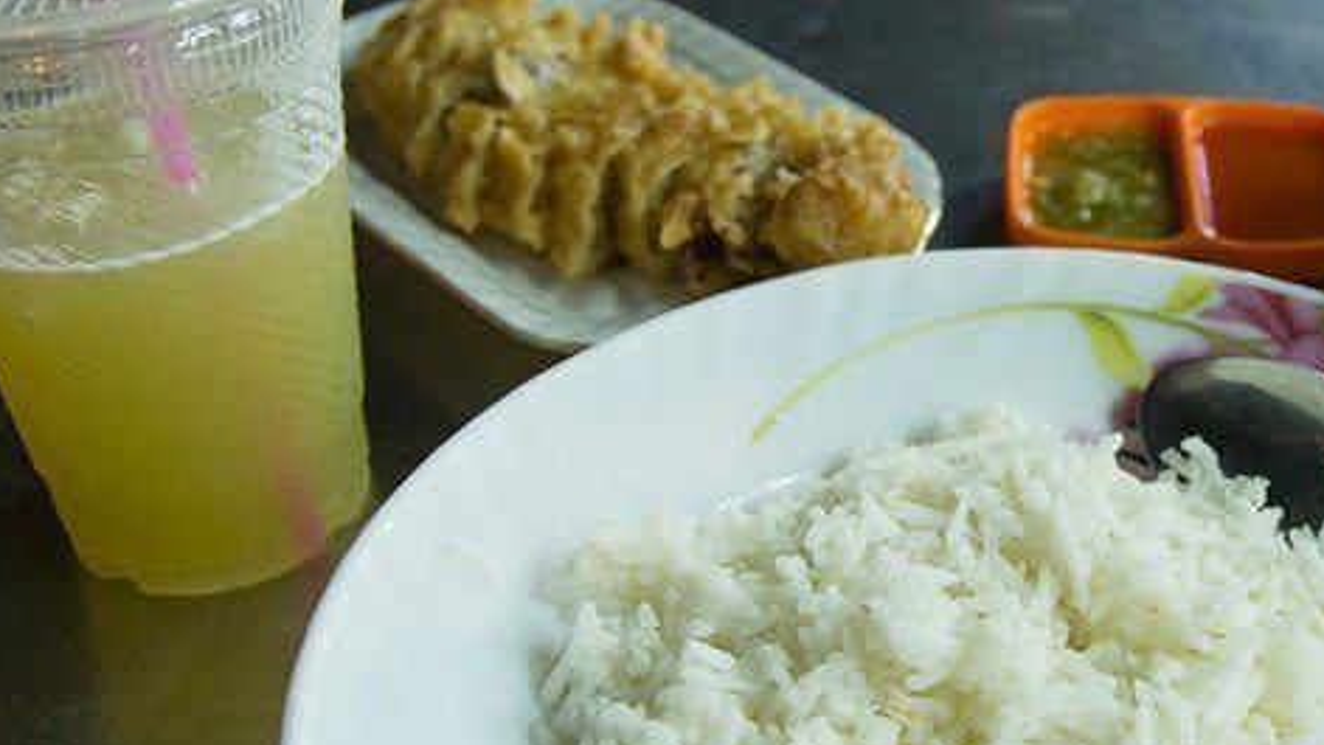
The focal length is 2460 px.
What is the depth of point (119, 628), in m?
0.44
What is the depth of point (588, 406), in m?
0.44
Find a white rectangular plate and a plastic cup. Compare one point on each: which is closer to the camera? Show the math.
White rectangular plate: at (513, 262), depth ≈ 51.8 cm
Plastic cup: at (125, 158), depth ≈ 40.6 cm
Compare the depths: 40.6 < 51.8
Answer: plastic cup
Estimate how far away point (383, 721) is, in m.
0.37
